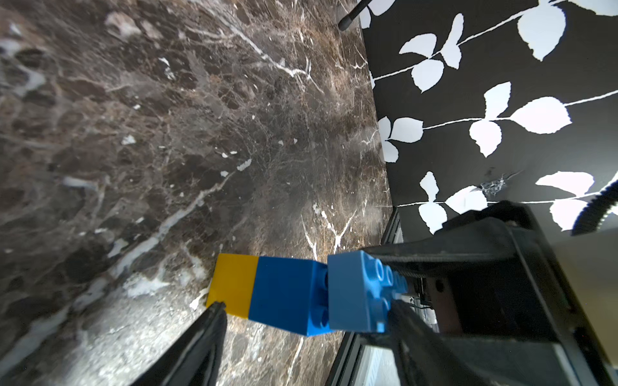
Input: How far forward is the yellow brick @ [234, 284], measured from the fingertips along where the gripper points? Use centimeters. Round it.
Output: 3 cm
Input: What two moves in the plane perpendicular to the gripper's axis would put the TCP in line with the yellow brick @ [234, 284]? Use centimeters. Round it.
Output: 4 cm to the left and 2 cm down
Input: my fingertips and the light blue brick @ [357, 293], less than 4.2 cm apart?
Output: yes
